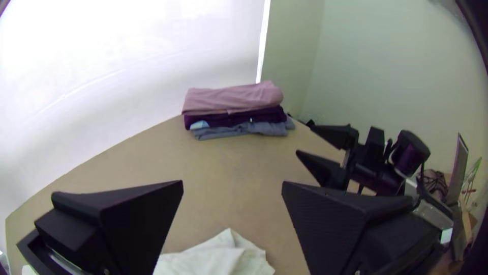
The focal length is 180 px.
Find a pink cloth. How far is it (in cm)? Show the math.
Location: (246, 98)
Endpoints: (184, 103), (282, 94)
Apparent size = √((282 − 184)² + (103 − 94)²) = 98 px
Physical size ≈ 29.6 cm
Depth = focal length × physical size / apparent size = 180 × 29.6 / 98 = 54.4 cm
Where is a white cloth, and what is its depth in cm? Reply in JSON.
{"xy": [227, 255], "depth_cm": 26.1}
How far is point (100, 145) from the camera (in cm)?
46.5
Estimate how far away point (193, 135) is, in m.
0.53
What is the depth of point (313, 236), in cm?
7.0
